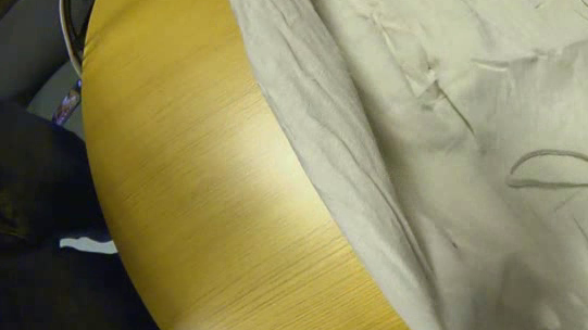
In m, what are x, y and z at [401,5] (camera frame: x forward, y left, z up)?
(0.268, -0.075, 0.158)

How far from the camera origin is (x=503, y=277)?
190 mm

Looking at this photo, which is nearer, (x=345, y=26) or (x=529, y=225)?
(x=529, y=225)

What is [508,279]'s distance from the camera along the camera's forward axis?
0.189 metres

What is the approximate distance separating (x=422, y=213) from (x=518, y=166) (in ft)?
0.268

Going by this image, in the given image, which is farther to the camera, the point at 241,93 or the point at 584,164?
the point at 241,93

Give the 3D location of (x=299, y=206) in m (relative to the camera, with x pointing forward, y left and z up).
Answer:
(0.262, -0.004, -0.034)

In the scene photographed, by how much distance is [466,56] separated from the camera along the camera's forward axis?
240 mm

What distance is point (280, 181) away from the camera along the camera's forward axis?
0.270 m

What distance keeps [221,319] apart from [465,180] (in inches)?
9.03

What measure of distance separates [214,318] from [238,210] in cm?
10.3

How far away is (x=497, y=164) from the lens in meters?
0.216

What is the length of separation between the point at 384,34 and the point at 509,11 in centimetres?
11.9

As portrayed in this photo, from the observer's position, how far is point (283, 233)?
0.262 metres

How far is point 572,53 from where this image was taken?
8.93 inches

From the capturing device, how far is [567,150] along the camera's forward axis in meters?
0.202

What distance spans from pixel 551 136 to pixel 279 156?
8.17 inches

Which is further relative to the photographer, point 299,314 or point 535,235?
point 299,314

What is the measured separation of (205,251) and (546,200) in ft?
0.879

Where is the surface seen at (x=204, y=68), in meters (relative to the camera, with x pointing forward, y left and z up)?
(0.317, 0.093, 0.101)

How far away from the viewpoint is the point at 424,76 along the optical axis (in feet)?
0.803
